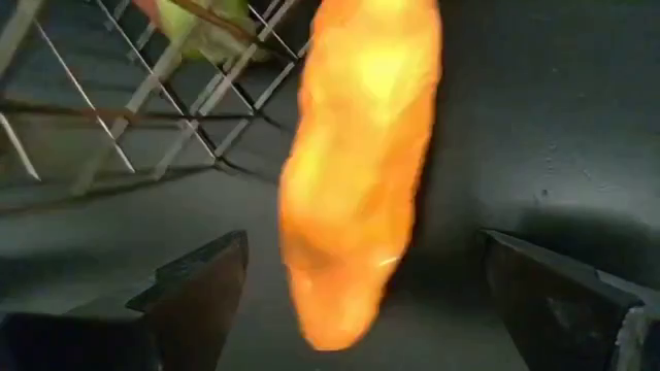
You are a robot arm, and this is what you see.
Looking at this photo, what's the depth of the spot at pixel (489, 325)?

approx. 112 mm

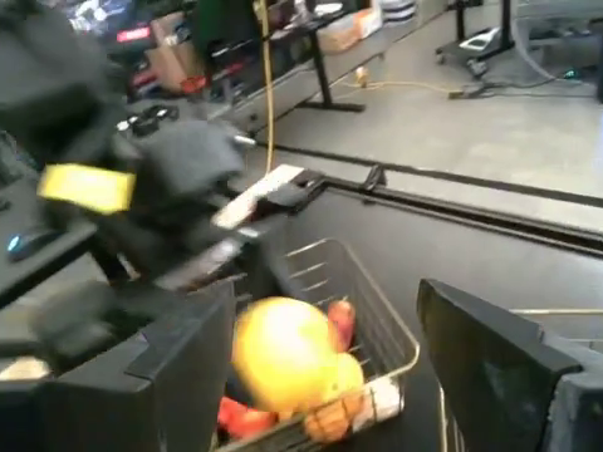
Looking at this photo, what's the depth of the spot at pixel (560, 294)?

approx. 527 mm

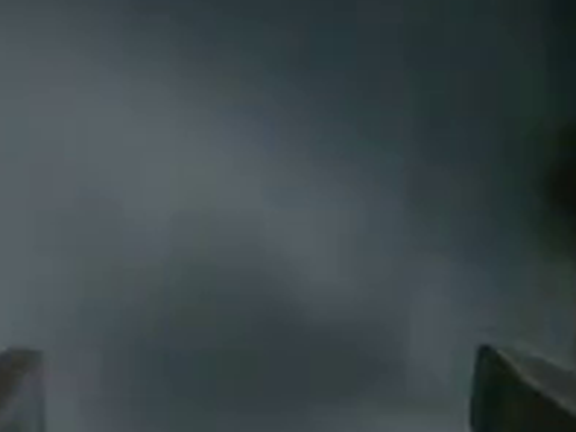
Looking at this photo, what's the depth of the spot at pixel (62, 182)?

approx. 288 mm

